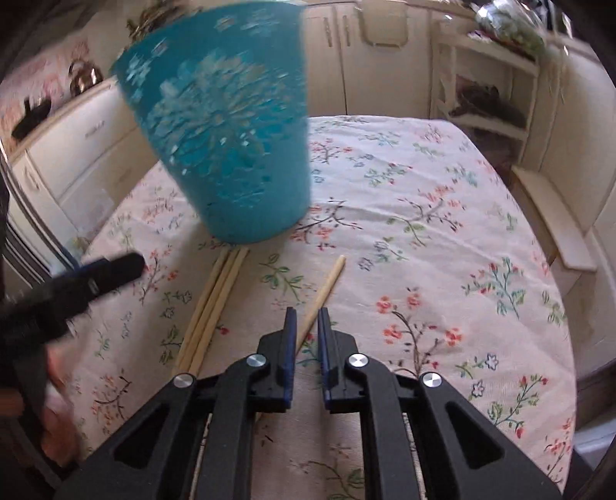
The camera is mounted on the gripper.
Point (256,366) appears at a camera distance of 0.075 m.
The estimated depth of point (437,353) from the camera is 0.092 m.
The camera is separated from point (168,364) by 0.107 m.
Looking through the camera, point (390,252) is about 0.132 m away.
